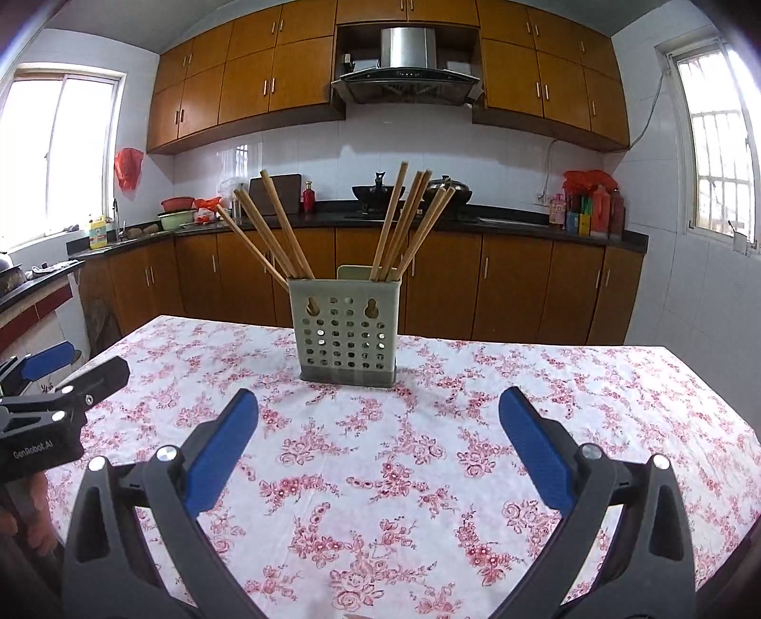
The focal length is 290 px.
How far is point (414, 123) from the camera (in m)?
1.71
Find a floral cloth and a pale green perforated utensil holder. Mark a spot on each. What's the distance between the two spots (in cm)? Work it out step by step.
Floral cloth: pixel (397, 501), depth ≈ 21.1 cm
Pale green perforated utensil holder: pixel (345, 319), depth ≈ 34.3 cm
Difference across the image ≈ 16.3 cm
Depth difference = 34.3 − 21.1 = 13.2 cm
Total distance = √(difference across the image² + depth difference²) = √(16.3² + 13.2²) = 21.0 cm
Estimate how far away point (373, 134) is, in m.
1.77
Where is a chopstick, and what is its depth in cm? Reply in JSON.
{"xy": [386, 228], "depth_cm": 27.6}
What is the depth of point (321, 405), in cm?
33.3
